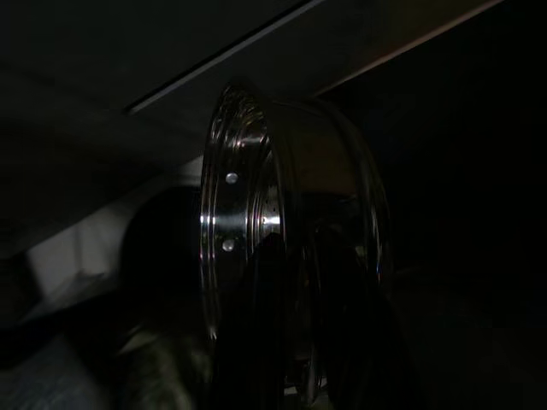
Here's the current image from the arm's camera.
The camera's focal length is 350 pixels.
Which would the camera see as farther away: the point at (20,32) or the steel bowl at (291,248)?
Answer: My answer is the point at (20,32).
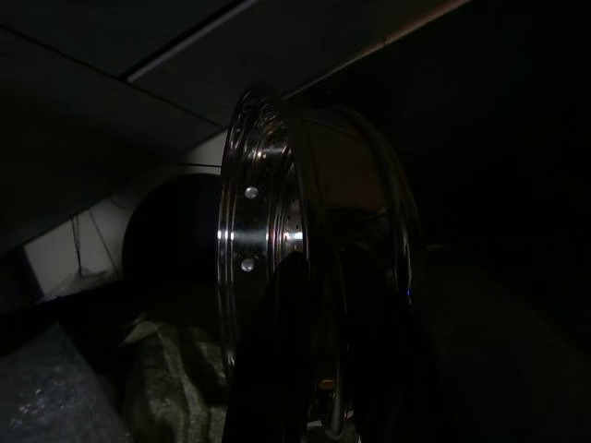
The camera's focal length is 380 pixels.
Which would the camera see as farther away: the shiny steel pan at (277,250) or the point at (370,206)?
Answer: My answer is the shiny steel pan at (277,250).
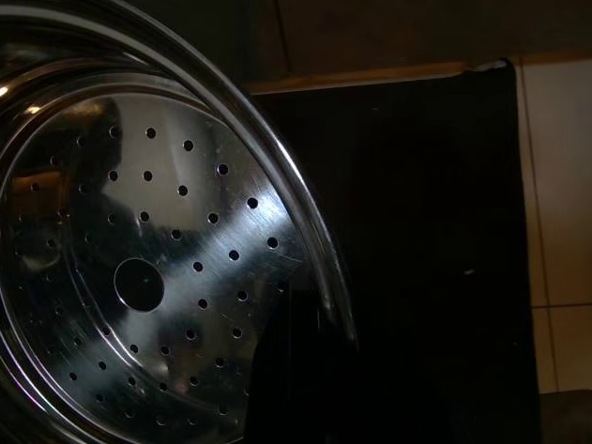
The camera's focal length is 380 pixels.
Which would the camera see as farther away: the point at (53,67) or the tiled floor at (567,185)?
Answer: My answer is the tiled floor at (567,185).
